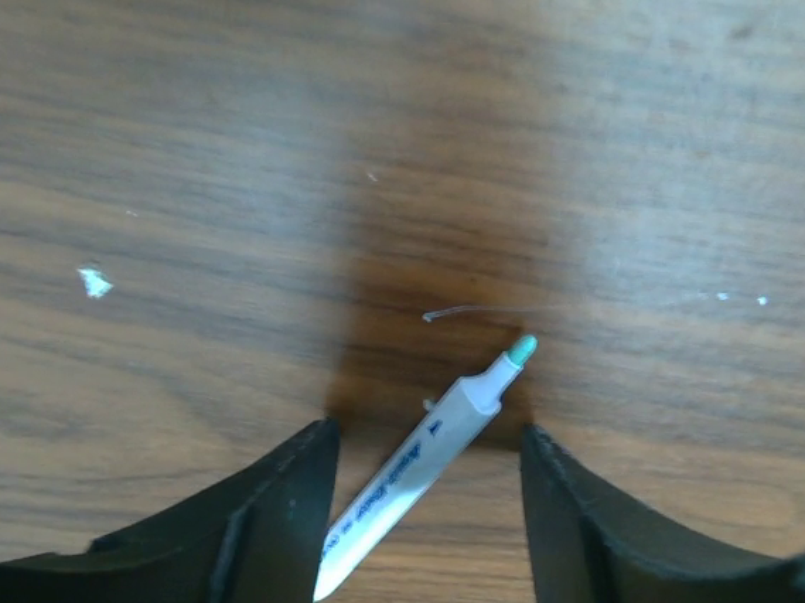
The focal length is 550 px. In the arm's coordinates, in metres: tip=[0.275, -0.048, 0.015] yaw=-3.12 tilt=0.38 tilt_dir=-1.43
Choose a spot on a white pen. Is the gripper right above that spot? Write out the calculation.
White pen: pixel (468, 406)
Spot straight below the gripper: (427, 435)
Gap right in the picture ≈ 0.011 m
Gap up in the picture ≈ 0.013 m
Picture right, in the arm's axes = (cos(yaw), sin(yaw)) = (cos(-3.12), sin(-3.12)) = (-1.000, -0.022)
Picture up, in the arm's axes = (-sin(yaw), cos(yaw)) = (0.022, -1.000)
Move = gap right × picture right + gap up × picture up = 0.011 × (-1.000, -0.022) + 0.013 × (0.022, -1.000) = (-0.011, -0.013) m
Target = tip + move = (0.275, -0.048) + (-0.011, -0.013) = (0.264, -0.061) m
Distance to move = √((-0.011)² + (-0.013)²) = 0.017 m
Lined up (within 0.02 m)? 0.017 < 0.02, so yes
